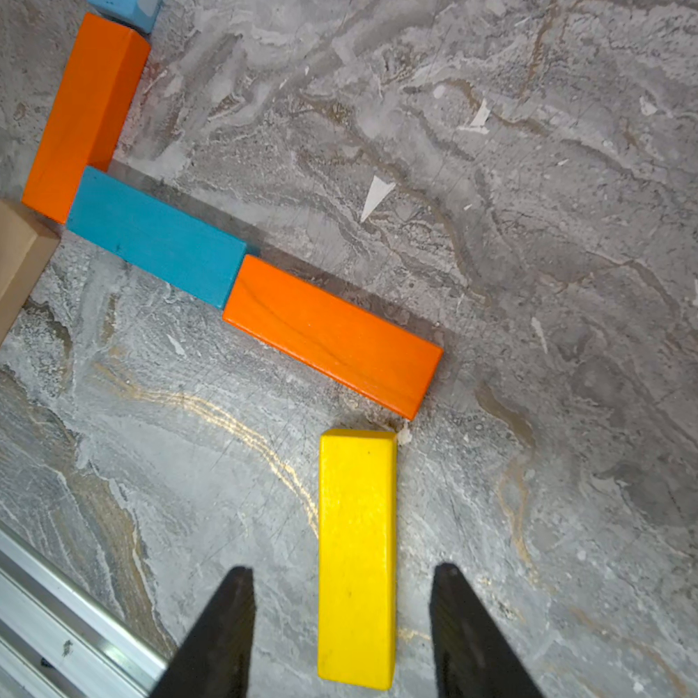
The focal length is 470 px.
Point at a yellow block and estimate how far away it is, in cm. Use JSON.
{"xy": [357, 456], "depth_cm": 18.3}
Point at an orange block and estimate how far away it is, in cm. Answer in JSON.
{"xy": [381, 360], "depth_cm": 18.3}
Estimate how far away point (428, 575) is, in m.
0.192
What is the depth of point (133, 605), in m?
0.224
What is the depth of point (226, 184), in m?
0.215
